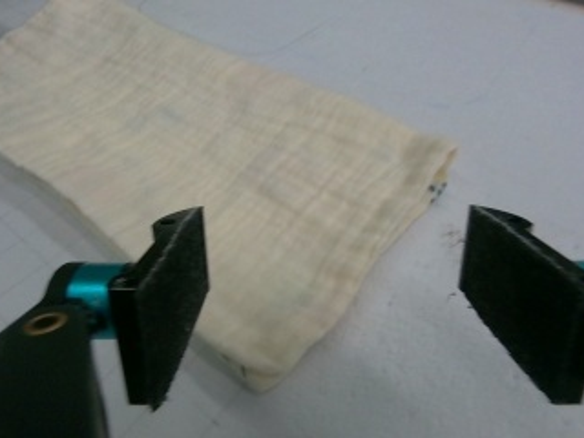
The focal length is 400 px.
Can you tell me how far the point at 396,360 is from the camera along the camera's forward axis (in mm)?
140

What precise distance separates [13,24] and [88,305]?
0.336 meters

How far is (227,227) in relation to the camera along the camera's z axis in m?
0.178

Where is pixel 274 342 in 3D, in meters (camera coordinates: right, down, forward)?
(-0.006, 0.044, 0.140)

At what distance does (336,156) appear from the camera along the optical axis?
0.200m

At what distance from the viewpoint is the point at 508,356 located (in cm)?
14.1

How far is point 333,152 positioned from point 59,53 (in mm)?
208

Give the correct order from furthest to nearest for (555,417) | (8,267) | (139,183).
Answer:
(139,183) > (8,267) > (555,417)

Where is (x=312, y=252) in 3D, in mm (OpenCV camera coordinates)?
(9, 14, 167)

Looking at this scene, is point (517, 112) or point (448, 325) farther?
point (517, 112)

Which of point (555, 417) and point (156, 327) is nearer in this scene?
point (156, 327)

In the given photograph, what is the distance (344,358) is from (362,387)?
0.037 ft

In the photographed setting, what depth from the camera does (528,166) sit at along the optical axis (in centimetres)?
20.5

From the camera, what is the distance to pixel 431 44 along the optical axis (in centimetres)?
28.7

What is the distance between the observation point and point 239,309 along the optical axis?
150 millimetres

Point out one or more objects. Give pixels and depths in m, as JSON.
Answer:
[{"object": "cloth", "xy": [208, 156], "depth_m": 0.208}]

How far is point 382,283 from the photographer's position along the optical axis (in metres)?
0.160

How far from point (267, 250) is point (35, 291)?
0.093 m
